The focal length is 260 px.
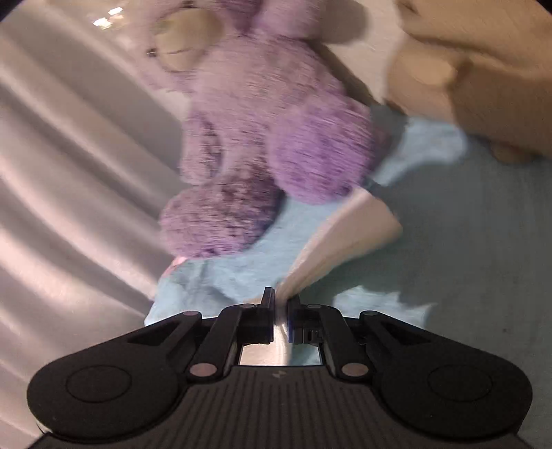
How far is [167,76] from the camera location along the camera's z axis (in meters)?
0.262

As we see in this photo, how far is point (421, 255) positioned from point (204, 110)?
11.65 inches

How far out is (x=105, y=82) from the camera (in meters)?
0.369

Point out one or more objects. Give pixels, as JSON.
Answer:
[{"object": "purple plush toy", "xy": [262, 138]}, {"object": "sleeve cuff", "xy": [331, 249]}]

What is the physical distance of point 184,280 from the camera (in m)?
0.337

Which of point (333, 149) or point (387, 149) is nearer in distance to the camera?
point (333, 149)

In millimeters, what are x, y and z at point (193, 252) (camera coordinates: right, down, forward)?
(-88, 17, 254)

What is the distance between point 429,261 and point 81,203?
50.8cm

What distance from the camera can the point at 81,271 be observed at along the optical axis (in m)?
0.383

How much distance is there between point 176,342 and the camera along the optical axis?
2.66 inches

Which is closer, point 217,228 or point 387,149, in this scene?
point 387,149

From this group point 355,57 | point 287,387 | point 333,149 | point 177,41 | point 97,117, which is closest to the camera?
point 287,387

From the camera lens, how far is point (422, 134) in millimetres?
192

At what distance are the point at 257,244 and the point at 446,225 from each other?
0.620 ft

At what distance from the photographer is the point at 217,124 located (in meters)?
0.310

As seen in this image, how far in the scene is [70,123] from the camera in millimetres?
332

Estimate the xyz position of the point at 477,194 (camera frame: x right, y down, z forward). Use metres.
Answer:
(0.130, -0.027, 0.133)

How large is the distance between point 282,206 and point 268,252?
0.189 feet
